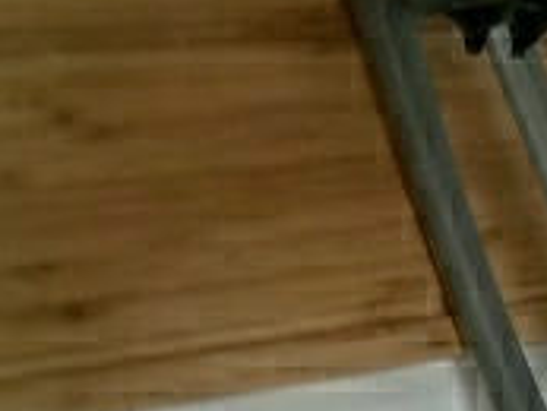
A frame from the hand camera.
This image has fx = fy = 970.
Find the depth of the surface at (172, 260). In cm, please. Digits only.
35.0

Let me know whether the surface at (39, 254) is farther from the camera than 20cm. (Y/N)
Y

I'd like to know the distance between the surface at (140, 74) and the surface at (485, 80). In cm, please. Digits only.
13.9

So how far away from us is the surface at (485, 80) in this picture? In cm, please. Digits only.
39.5

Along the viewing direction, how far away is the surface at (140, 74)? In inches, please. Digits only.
14.5

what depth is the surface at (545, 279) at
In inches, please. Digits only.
14.8

